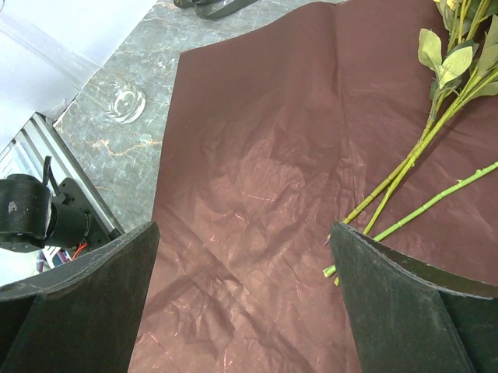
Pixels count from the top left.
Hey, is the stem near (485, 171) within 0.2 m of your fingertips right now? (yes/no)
No.
